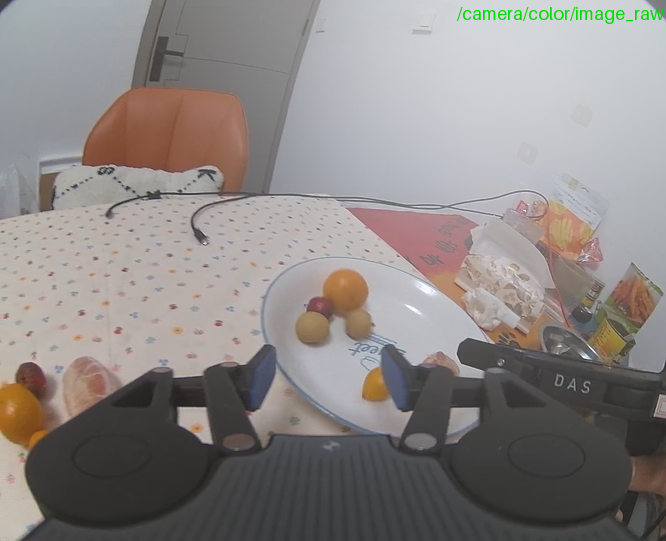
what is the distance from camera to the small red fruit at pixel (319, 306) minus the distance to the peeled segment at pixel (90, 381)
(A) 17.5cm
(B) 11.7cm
B
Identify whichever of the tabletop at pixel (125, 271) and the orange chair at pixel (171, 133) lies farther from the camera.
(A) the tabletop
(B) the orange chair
B
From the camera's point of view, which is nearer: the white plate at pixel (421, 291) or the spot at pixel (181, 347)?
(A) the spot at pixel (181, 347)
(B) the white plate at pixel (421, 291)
A
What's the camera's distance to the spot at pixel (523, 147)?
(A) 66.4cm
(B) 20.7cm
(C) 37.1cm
A
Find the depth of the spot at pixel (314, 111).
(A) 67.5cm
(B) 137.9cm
B
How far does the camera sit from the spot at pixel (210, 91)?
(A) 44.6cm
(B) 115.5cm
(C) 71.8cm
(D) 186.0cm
C
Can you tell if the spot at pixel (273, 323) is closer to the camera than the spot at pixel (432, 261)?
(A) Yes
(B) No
A
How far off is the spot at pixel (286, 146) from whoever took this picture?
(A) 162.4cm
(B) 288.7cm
A
